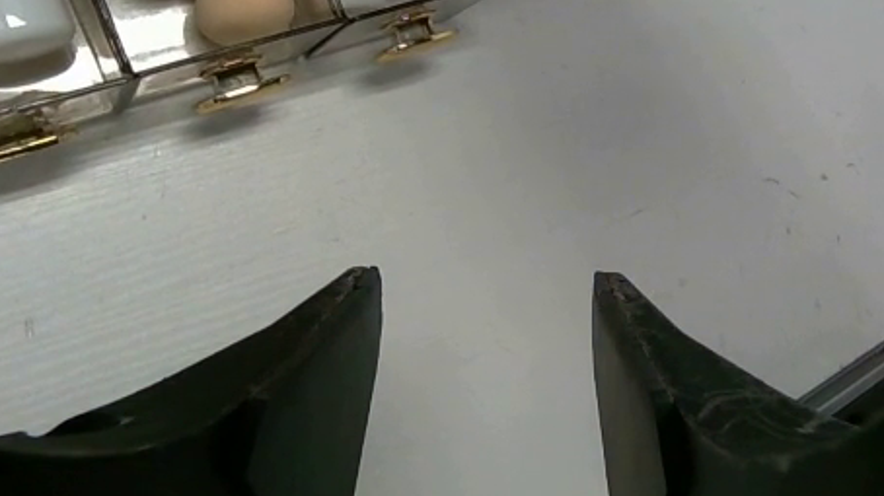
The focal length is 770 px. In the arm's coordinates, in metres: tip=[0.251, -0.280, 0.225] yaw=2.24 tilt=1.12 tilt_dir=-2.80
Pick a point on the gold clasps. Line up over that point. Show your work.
Gold clasps: at (415, 34)
Going straight down, the gripper lands at: (233, 296)
Error right in the picture ~ 0.061 m
Error up in the picture ~ 0.115 m
Picture right, in the arm's axes = (cos(yaw), sin(yaw)) = (cos(2.24), sin(2.24)) = (-0.620, 0.784)
Picture up, in the arm's axes = (-sin(yaw), cos(yaw)) = (-0.784, -0.620)
Move = error right * picture right + error up * picture up = 0.061 * (-0.620, 0.784) + 0.115 * (-0.784, -0.620) = (-0.128, -0.023) m
Target = tip + move = (0.251, -0.280) + (-0.128, -0.023) = (0.123, -0.303) m
Length of the move = sqrt((-0.128)**2 + (-0.023)**2) = 0.130 m
Lined up to begin with (within 0.02 m)? 0.130 >= 0.02, so no
